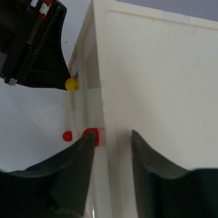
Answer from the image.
| remaining stroke from the jaw tips to the red knob @ (67, 135) | 8.9 centimeters. |
| the red knob @ (67, 135) horizontal side vs hand | Left. |
